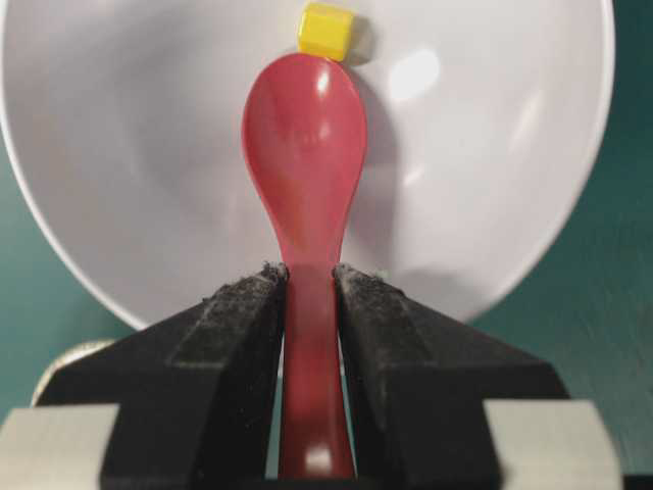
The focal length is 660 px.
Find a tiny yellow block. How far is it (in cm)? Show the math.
Pixel: (324, 28)
Edge pixels: (300, 25), (350, 37)
Apparent size = √((350 - 300)² + (37 - 25)²) = 51 px
Physical size ≈ 1.6 cm
Distance = focal length × physical size / apparent size = 660 × 1.6 / 51 = 20.7 cm
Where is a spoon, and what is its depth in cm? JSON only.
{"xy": [291, 89], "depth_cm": 19.3}
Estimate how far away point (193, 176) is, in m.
0.20
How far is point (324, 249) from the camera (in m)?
0.17
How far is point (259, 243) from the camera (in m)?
0.20
